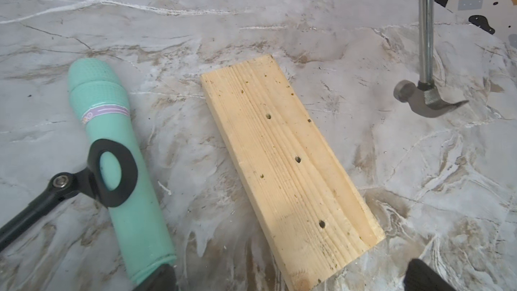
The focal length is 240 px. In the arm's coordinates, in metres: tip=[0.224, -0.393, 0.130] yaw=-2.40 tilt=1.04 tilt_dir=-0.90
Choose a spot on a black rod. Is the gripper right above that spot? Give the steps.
Black rod: at (4, 229)
Spot straight below the gripper: (274, 288)
Offset right in the image ≈ -0.186 m
Offset up in the image ≈ 0.031 m
Image right, in the arm's axes = (cos(yaw), sin(yaw)) = (cos(-2.40), sin(-2.40)) = (-0.737, -0.675)
Image up, in the arm's axes = (-sin(yaw), cos(yaw)) = (0.675, -0.737)
Move = offset right × image right + offset up × image up = -0.186 × (-0.737, -0.675) + 0.031 × (0.675, -0.737) = (0.158, 0.103) m
Goal = tip + move = (0.224, -0.393) + (0.158, 0.103) = (0.382, -0.290) m
Distance to move = √(0.158² + 0.103²) = 0.189 m
Lined up (within 0.02 m)? 0.189 ≥ 0.02, so no
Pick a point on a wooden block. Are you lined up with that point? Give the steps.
Wooden block: at (289, 170)
Spot straight below the gripper: (274, 288)
Offset right in the image ≈ 0.009 m
Offset up in the image ≈ 0.076 m
Image right, in the arm's axes = (cos(yaw), sin(yaw)) = (cos(-2.40), sin(-2.40)) = (-0.737, -0.675)
Image up, in the arm's axes = (-sin(yaw), cos(yaw)) = (0.675, -0.737)
Move = offset right × image right + offset up × image up = 0.009 × (-0.737, -0.675) + 0.076 × (0.675, -0.737) = (0.045, -0.062) m
Goal = tip + move = (0.224, -0.393) + (0.045, -0.062) = (0.269, -0.455) m
Distance to move = √(0.045² + (-0.062)²) = 0.077 m
Lined up (within 0.02 m)? 0.077 ≥ 0.02, so no
